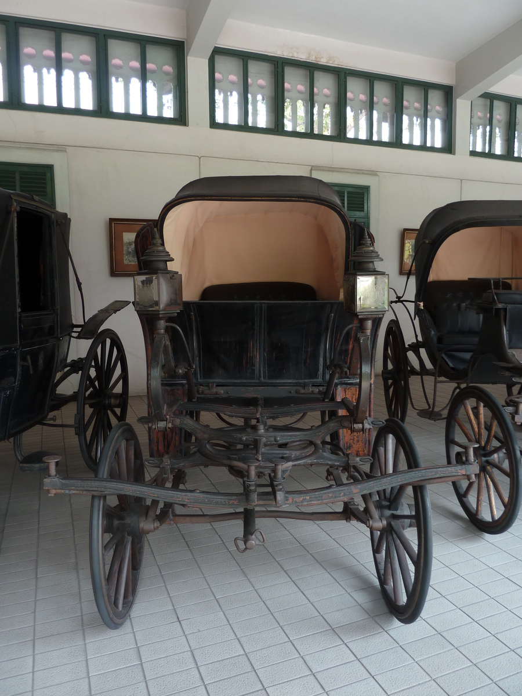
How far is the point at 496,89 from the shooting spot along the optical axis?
763 centimetres

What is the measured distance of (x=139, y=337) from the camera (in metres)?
6.08

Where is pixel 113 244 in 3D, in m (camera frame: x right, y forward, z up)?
(-1.59, 5.78, 1.12)

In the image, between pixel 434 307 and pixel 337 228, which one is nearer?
pixel 337 228

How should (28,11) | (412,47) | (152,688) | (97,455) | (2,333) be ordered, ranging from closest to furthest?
(152,688), (2,333), (97,455), (28,11), (412,47)

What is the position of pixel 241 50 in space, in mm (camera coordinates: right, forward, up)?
(-226, 6219, 3452)

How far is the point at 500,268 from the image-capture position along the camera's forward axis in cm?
447

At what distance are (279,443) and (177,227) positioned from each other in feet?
4.57

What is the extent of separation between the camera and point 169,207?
2691mm

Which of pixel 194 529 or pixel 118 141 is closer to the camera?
pixel 194 529

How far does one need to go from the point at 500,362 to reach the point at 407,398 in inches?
43.7

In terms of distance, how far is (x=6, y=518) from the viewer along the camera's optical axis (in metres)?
2.86

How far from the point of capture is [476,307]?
326 cm

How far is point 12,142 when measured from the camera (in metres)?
5.30

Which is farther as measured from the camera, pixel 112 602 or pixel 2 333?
pixel 2 333

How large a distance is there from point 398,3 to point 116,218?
12.6ft

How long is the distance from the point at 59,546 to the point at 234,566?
863 millimetres

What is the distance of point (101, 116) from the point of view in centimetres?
564

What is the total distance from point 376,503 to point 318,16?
5962mm

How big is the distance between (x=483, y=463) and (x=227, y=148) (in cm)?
478

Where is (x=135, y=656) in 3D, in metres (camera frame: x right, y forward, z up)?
(-0.42, 1.78, -1.03)

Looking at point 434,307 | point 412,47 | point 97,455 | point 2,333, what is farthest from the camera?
point 412,47

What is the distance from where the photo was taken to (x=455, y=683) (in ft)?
5.38
